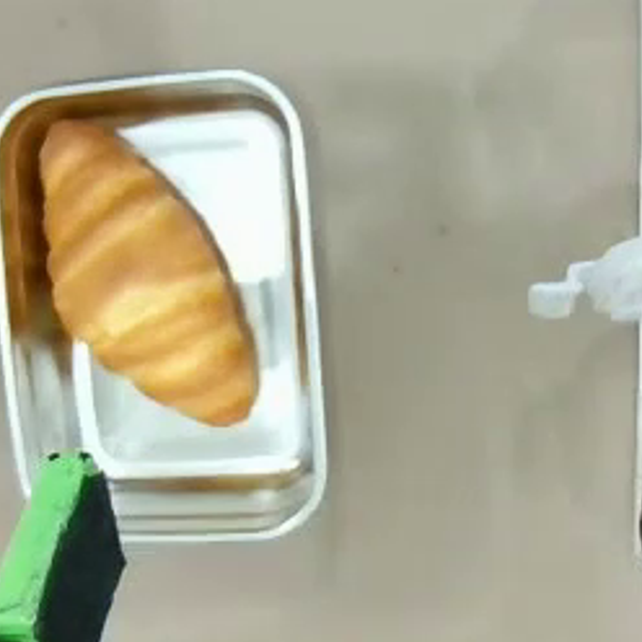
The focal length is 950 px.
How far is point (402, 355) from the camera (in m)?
0.41
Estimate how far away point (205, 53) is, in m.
0.41
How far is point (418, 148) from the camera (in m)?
0.41
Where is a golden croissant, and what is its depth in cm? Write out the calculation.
Position in the image: (135, 265)
Opposite edges: (69, 119), (196, 417)
Apparent span = sqrt((196 - 69)^2 + (417 - 119)^2) = 324 px
Real span ≈ 13.6 cm
Distance from the camera = focal length * real span / apparent span = 950 * 13.6 / 324 = 39.9 cm
